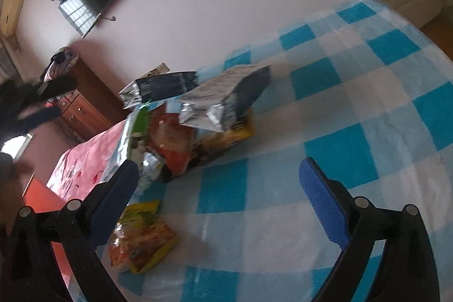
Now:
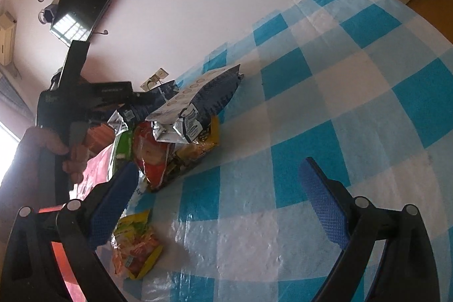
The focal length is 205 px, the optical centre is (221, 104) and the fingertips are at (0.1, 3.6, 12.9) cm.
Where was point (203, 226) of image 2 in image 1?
[226, 218]
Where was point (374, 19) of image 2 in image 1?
[397, 42]
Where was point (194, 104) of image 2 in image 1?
[234, 93]
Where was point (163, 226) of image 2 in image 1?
[176, 218]
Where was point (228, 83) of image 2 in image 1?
[261, 80]
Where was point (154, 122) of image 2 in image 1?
[185, 104]
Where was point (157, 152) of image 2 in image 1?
[180, 139]
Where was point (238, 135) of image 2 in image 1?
[266, 130]
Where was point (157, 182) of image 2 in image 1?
[179, 169]
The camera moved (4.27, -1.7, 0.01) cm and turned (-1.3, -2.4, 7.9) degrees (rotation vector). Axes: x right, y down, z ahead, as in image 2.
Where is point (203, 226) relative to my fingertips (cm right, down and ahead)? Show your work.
Match in image 1: (226, 218)
Lens distortion: too large to triangulate
Depth by eye ≈ 16.6 cm
Right of the camera ≈ -1.7 cm
Down from the camera ≈ 11.4 cm
From the fingertips = (right, down, depth) - fingertips = (-1.7, 11.4, 16.6) - (0.1, 3.6, 12.9) = (-1.8, 7.8, 3.7) cm
If I closed now, would that point be between the fingertips? no
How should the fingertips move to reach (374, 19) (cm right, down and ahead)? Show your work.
Match in image 1: (397, 42)
Lens distortion: too large to triangulate
Depth by eye ≈ 15.7 cm
Right of the camera ≈ 16.3 cm
Down from the camera ≈ -9.0 cm
From the fingertips = (right, down, depth) - fingertips = (16.3, -9.0, 15.7) - (0.1, 3.6, 12.9) = (16.2, -12.6, 2.8) cm
If I closed now, would that point be between the fingertips? no
